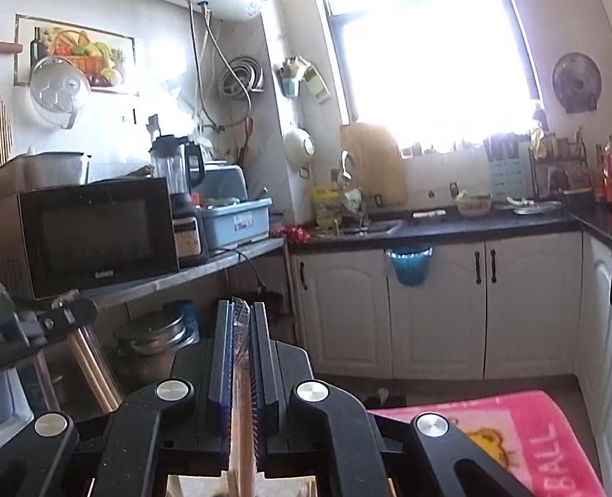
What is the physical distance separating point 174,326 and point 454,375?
1.154 meters

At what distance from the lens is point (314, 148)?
84.59 inches

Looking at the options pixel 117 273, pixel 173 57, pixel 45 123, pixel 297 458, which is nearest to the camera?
pixel 297 458

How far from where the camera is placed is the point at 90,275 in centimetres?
81.8

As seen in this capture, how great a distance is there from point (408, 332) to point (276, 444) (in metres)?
1.587

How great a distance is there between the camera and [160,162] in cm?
119.6

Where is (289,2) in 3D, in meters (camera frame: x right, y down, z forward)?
(-0.046, -1.508, 2.056)

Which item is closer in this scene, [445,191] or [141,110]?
[141,110]

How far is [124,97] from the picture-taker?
1374 mm

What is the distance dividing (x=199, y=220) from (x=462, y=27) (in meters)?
1.761

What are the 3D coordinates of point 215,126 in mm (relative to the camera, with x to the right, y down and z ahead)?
(-450, -618, 1861)

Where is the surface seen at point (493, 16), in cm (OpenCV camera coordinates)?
(110.2, -122.9, 169.5)

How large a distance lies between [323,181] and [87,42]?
1412mm

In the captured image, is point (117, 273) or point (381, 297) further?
point (381, 297)

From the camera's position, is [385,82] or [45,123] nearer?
[45,123]

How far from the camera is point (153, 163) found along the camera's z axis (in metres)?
1.200

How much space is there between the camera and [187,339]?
1111mm

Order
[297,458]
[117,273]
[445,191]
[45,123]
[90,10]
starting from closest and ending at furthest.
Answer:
1. [297,458]
2. [117,273]
3. [45,123]
4. [90,10]
5. [445,191]

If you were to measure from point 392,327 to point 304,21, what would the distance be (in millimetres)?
1774

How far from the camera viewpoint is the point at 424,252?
1377 millimetres

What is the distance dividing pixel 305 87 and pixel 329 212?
0.733 metres

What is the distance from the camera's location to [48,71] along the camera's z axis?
1024 millimetres

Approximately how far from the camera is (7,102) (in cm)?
91.6
